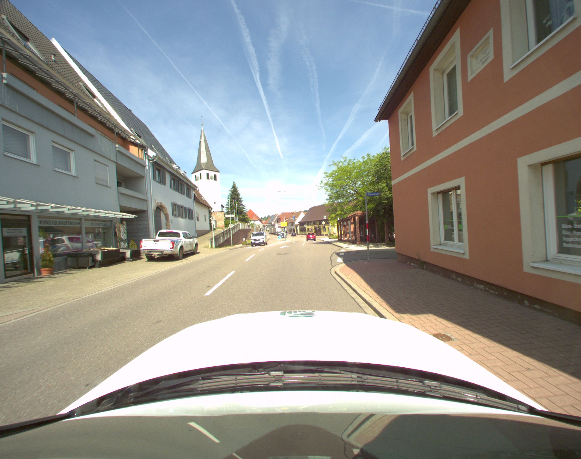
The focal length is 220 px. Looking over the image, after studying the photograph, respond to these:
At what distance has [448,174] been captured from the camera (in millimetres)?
5089

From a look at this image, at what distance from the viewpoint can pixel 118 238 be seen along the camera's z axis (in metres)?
12.9

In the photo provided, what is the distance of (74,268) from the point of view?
985 centimetres

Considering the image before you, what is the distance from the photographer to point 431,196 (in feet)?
21.5

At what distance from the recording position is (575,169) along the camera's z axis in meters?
2.86

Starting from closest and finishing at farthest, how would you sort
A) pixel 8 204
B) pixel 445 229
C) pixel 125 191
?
1. pixel 445 229
2. pixel 8 204
3. pixel 125 191

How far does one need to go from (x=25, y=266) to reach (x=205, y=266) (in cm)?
733

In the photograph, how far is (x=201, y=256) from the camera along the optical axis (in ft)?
47.7

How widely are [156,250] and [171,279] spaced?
571 cm

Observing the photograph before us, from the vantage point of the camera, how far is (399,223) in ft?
27.0

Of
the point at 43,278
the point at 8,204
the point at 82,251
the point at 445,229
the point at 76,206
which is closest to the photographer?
the point at 445,229

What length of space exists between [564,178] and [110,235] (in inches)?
706

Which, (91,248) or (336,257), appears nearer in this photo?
(336,257)

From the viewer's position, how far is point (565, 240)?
2.96 meters

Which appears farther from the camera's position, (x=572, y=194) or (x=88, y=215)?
(x=88, y=215)

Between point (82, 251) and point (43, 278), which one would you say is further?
point (82, 251)

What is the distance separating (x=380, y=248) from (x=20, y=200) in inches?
725

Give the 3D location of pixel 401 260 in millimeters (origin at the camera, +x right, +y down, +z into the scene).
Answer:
(4132, 1219, 8379)

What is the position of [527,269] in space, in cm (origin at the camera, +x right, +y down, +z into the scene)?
(353, 62, 329)

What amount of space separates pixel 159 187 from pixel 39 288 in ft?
48.3

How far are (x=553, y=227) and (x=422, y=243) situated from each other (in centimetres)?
345

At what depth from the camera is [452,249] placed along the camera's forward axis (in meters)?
5.08

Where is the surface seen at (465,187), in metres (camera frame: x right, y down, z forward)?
(3.56, -0.83, 4.53)
